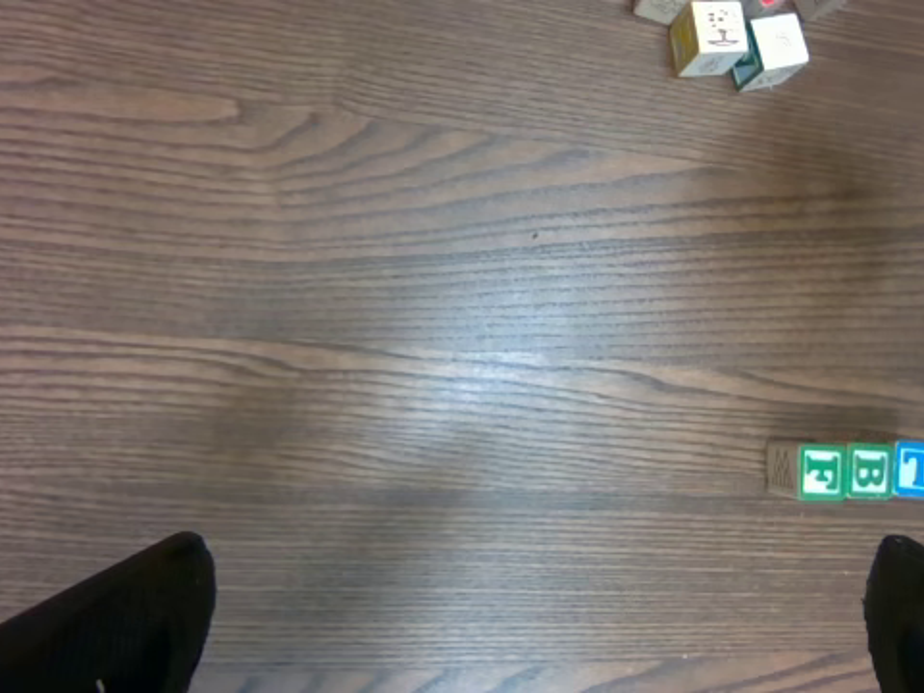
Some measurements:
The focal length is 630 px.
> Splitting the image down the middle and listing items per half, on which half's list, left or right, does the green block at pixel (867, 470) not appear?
left
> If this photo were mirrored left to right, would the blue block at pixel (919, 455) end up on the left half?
yes
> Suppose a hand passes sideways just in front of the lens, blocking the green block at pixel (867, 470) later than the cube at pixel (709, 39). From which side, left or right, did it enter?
left
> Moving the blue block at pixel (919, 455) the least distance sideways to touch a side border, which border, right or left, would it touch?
right
